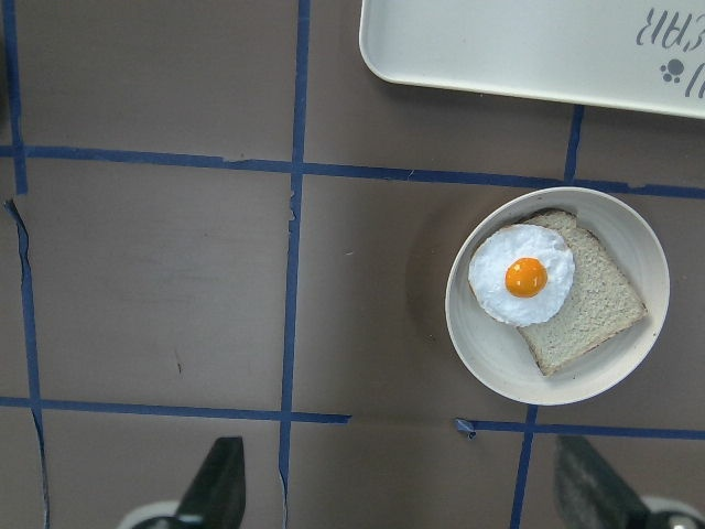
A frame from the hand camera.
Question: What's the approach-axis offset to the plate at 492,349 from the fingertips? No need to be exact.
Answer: Along the tool axis, the plate at 492,349 sits beyond the tool tip by 32 cm.

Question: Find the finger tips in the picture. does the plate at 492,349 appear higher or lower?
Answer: In the picture, the plate at 492,349 appears higher than the finger tips.

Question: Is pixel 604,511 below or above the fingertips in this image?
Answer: In the image, pixel 604,511 is below the fingertips.

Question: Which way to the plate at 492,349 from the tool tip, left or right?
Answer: The lateral correction needed for the plate at 492,349 is to the right.

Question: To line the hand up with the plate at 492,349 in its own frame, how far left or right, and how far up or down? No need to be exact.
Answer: To center the plate at 492,349 on the tool axis, the gripper moves 12 cm right and 6 cm down.

